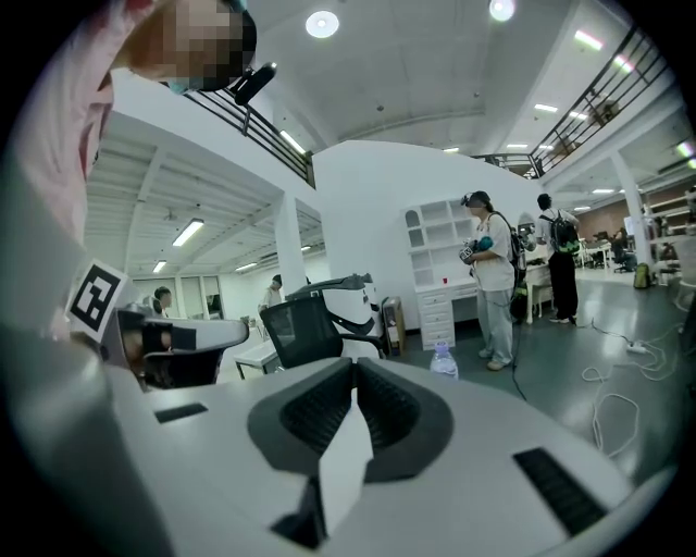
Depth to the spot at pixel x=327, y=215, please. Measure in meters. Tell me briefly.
Depth: 2.68 metres.
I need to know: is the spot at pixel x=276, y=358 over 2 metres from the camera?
nope
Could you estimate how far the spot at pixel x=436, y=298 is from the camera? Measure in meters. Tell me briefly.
Maybe 1.75 metres.
